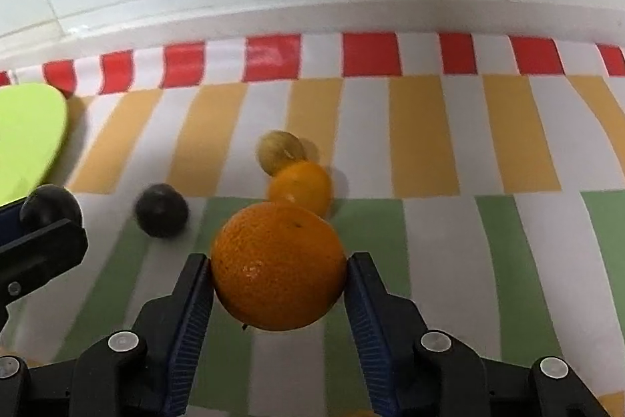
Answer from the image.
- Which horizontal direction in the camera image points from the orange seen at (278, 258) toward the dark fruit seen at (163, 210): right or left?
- Left.
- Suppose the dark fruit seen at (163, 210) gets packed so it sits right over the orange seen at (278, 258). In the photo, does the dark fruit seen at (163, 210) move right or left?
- Right.
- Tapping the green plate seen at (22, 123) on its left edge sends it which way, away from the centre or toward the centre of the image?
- Toward the centre.
